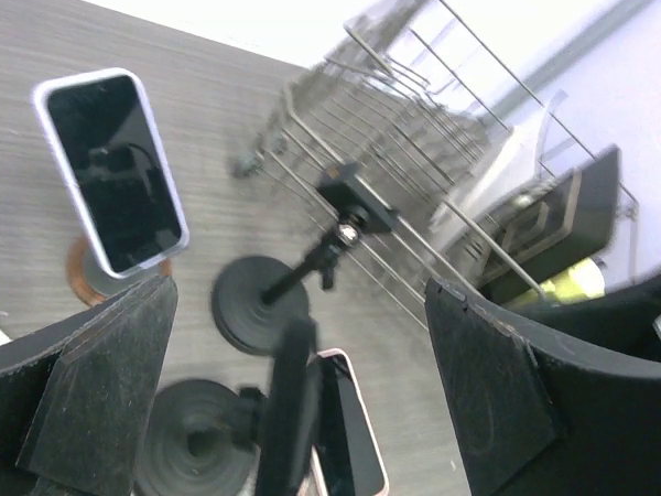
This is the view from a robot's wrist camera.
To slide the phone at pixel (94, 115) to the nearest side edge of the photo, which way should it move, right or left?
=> left
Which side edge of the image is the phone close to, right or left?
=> left
